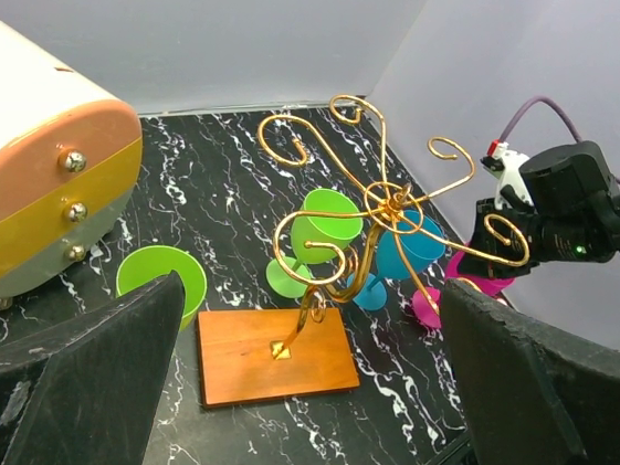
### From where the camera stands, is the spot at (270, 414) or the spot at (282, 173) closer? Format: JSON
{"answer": "spot at (270, 414)"}

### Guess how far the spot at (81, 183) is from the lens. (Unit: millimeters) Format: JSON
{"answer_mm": 443}

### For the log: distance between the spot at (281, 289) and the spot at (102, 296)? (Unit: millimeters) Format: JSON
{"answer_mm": 246}

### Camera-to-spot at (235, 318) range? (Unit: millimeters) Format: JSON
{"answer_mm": 580}

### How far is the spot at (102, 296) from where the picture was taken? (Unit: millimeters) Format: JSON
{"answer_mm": 549}

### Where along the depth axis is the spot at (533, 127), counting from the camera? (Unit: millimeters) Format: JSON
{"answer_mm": 788}

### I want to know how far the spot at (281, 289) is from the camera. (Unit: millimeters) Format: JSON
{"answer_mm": 659}

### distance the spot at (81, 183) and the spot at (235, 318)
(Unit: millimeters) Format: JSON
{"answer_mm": 254}

